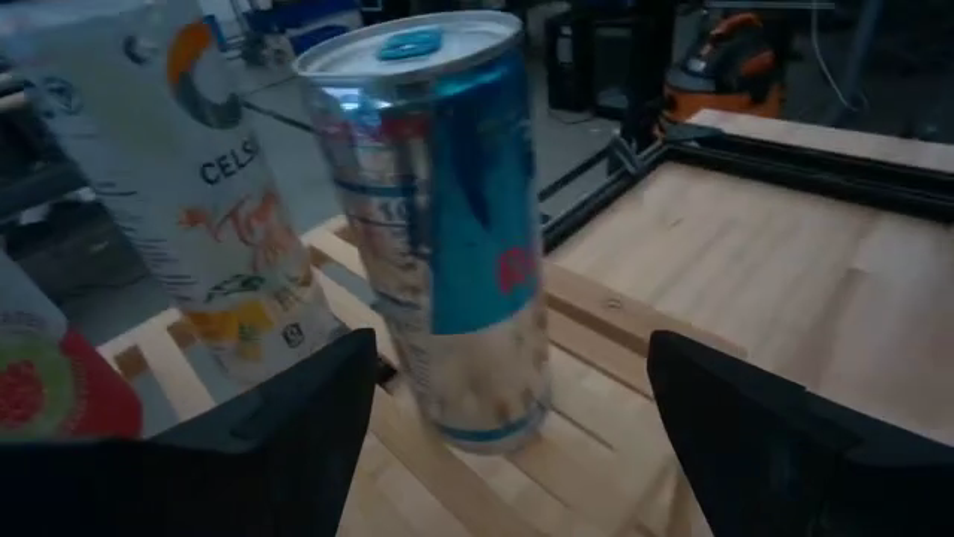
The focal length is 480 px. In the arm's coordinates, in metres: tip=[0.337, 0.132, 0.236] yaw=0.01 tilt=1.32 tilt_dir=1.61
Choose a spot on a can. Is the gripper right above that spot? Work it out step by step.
Can: pixel (117, 58)
Where the gripper would land: (538, 529)
Error right in the picture ≈ -0.103 m
Error up in the picture ≈ 0.063 m
Picture right, in the arm's axes = (cos(yaw), sin(yaw)) = (cos(0.01), sin(0.01)) = (1.000, 0.010)
Picture up, in the arm's axes = (-sin(yaw), cos(yaw)) = (-0.010, 1.000)
Move = error right × picture right + error up × picture up = -0.103 × (1.000, 0.010) + 0.063 × (-0.010, 1.000) = (-0.104, 0.062) m
New position = tip + move = (0.337, 0.132) + (-0.104, 0.062) = (0.233, 0.194) m
Length of the move = √((-0.104)² + 0.062²) = 0.121 m
Lined up (within 0.02 m)? 0.121 ≥ 0.02, so no
